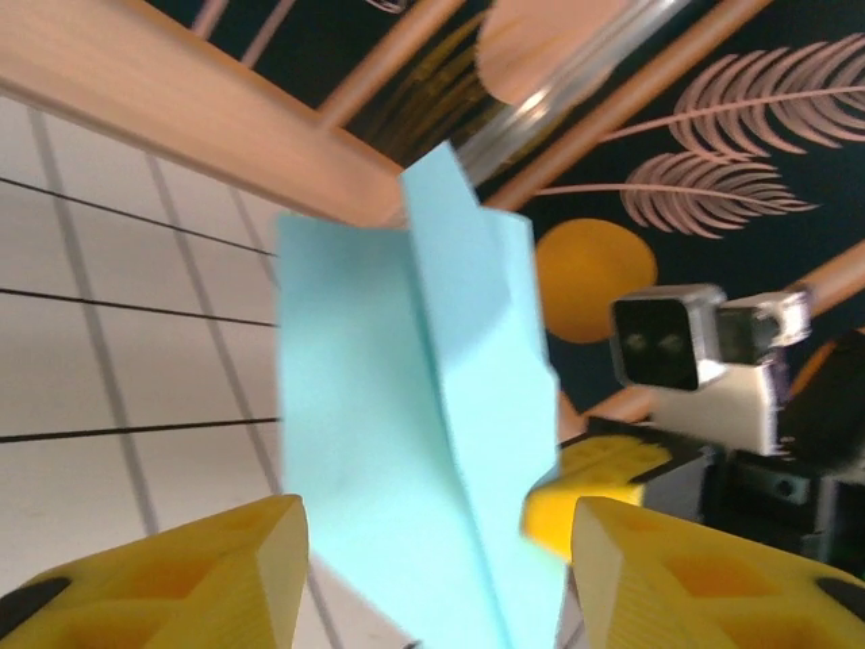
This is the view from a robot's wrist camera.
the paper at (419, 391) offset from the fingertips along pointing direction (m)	0.069
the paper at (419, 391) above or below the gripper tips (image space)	above
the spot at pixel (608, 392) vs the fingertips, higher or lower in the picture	higher
